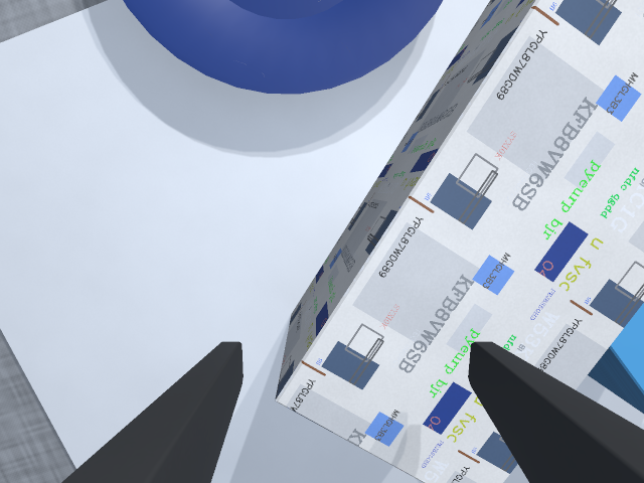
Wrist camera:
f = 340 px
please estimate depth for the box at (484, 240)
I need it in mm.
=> approximately 104 mm
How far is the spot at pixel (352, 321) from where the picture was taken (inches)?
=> approximately 4.2 in
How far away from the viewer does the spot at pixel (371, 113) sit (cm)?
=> approximately 17.4 cm
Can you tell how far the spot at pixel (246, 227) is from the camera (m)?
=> approximately 0.182 m
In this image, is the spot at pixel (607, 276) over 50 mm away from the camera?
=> yes
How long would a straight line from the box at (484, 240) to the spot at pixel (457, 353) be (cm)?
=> approximately 3.7 cm
